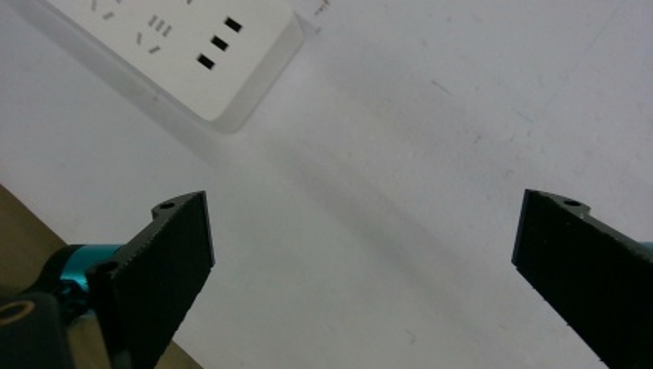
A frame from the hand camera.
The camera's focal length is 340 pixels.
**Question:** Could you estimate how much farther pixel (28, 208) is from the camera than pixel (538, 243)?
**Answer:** 0.150 m

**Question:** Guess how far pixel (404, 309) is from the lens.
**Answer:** 0.206 m

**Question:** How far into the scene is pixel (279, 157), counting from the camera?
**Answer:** 0.222 m

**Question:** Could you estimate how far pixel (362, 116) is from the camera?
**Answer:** 0.218 m

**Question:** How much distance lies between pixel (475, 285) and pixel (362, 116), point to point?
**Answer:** 0.126 m

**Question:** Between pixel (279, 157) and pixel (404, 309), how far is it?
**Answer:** 0.125 m

